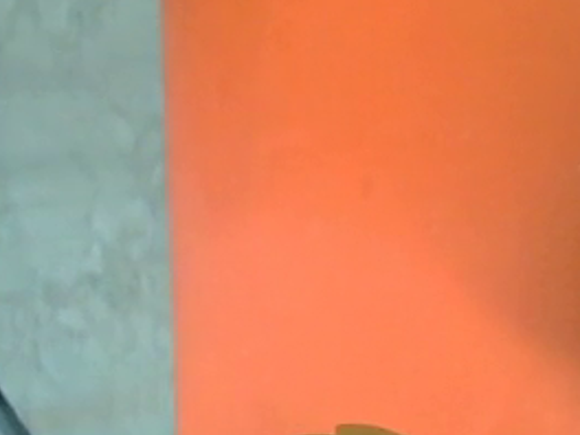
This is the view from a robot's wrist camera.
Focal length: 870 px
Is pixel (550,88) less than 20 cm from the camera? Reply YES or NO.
YES
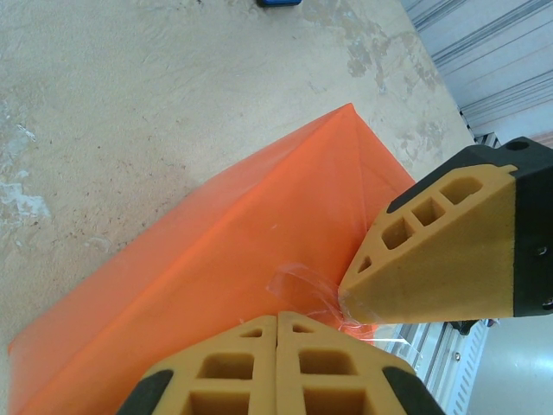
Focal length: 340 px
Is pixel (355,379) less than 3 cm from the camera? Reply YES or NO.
NO
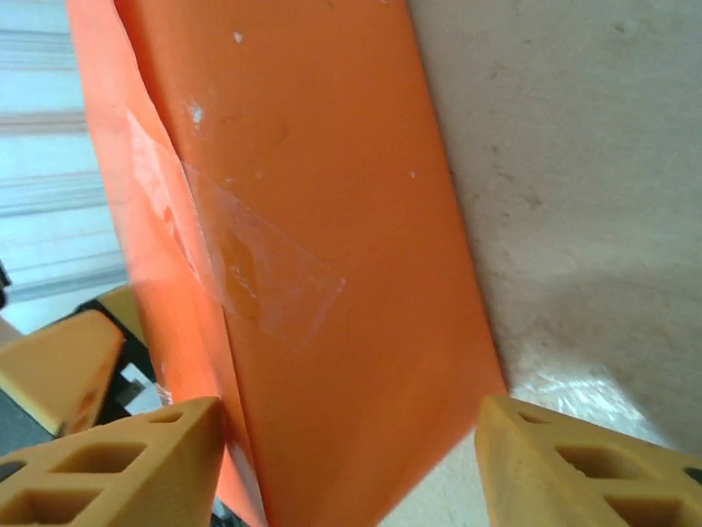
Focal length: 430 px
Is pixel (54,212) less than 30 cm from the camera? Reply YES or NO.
NO
